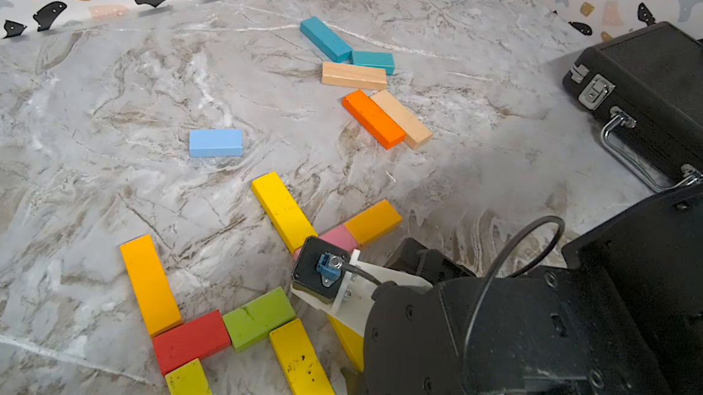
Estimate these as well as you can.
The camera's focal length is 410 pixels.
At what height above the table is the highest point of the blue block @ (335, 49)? 2 centimetres
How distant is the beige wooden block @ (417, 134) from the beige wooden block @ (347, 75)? 12 centimetres
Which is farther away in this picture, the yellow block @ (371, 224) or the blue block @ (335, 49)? the blue block
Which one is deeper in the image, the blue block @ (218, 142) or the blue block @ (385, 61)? the blue block @ (385, 61)
